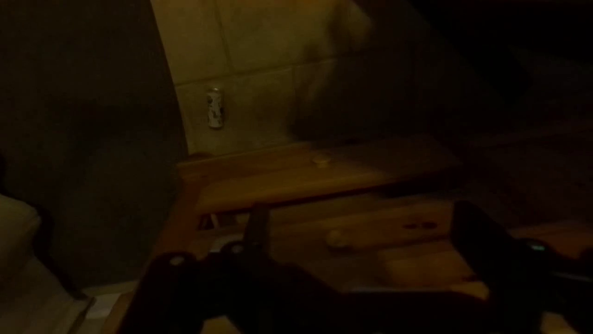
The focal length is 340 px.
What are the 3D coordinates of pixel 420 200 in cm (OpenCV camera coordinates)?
(21.6, 5.5, 60.0)

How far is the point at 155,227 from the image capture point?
1.023m

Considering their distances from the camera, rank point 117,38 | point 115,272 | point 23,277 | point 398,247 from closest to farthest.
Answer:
1. point 398,247
2. point 117,38
3. point 23,277
4. point 115,272

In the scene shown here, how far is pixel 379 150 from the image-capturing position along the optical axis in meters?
0.738

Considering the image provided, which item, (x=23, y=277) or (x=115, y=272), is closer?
(x=23, y=277)

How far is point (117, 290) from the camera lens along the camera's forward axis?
1.117 meters

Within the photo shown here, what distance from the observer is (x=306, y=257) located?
0.518 meters

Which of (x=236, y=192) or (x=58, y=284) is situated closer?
(x=236, y=192)

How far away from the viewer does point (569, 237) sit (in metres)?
0.465

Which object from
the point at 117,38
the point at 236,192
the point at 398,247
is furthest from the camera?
the point at 117,38

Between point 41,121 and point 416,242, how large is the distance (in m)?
0.924

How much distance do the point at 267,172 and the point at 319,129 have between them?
0.820 ft

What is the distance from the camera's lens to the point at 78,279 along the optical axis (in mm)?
1094

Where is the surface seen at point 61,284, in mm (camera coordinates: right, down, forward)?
(-762, 371, 1095)

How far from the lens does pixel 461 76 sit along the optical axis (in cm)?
86.9

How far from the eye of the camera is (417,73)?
865 mm

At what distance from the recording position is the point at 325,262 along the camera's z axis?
0.499 metres

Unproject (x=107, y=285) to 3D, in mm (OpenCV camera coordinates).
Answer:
(-625, 380, 1113)

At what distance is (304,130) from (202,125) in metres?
0.271

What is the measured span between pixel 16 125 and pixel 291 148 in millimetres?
696

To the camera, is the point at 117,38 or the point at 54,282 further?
the point at 54,282

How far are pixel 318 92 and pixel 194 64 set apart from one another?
0.317 m

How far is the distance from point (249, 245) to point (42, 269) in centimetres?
117.0
